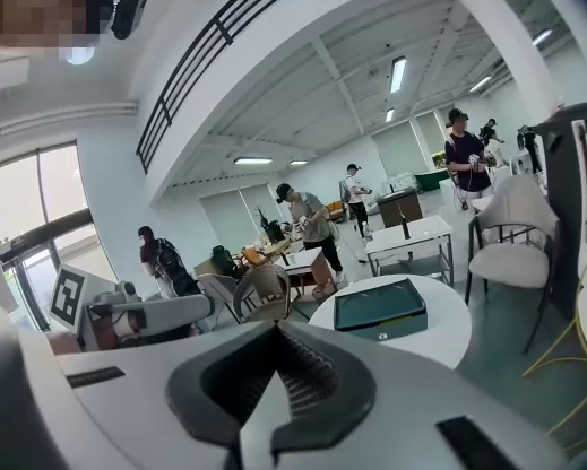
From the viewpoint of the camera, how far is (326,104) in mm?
2808

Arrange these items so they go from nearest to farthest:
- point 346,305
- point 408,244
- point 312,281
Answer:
point 346,305 < point 408,244 < point 312,281

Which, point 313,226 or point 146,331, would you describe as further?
point 313,226

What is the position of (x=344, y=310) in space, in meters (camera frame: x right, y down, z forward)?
(0.155, 0.224, 0.479)

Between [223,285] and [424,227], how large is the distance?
1.864m

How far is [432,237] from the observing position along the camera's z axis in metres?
1.117

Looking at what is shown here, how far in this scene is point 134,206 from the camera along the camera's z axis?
266.7 centimetres

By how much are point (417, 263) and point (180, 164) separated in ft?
10.819

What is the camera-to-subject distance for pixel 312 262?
1.736 m

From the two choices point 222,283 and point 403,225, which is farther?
point 222,283

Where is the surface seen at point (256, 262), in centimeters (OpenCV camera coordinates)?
(-95.6, 71.3, 426.8)

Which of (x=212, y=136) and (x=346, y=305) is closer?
(x=346, y=305)

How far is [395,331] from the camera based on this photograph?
14.60 inches

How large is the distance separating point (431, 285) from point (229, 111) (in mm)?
2775

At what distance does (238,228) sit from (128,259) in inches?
120.68

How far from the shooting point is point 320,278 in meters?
1.790

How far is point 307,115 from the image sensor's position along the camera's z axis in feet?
9.995

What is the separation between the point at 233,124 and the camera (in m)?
2.362

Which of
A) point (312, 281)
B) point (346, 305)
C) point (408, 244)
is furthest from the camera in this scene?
point (312, 281)

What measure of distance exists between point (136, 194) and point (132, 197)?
9.1 centimetres

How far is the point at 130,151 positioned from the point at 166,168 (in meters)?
1.844

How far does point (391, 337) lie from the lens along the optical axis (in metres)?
0.377

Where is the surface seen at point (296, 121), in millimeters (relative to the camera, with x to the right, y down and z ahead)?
(99, -2328, 3137)
